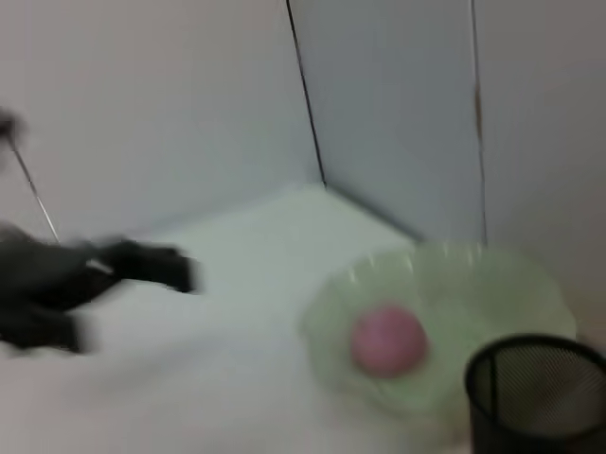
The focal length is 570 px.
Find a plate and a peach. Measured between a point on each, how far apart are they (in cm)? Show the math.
Plate: at (511, 293), depth ≈ 50.4 cm
Peach: at (388, 340), depth ≈ 47.2 cm
Difference across the image ≈ 11.7 cm
Depth difference = 50.4 - 47.2 = 3.2 cm
Straight-line distance = sqrt(difference across the image^2 + depth difference^2) = sqrt(11.7^2 + 3.2^2) = 12.1 cm
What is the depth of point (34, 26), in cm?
68.3
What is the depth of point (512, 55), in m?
0.435
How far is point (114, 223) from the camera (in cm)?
82.5
